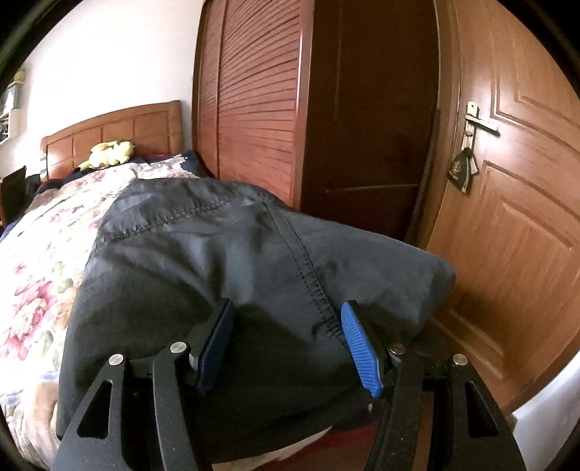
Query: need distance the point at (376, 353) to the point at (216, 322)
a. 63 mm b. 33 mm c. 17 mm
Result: a
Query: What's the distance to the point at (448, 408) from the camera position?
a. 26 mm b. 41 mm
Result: b
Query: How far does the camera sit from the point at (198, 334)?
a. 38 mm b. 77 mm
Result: b
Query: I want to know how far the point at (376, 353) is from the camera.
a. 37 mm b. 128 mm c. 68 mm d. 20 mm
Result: c
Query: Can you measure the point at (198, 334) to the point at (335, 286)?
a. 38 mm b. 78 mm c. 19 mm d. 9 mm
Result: b
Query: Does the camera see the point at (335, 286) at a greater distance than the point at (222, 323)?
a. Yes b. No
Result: a
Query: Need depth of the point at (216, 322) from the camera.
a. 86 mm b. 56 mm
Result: a
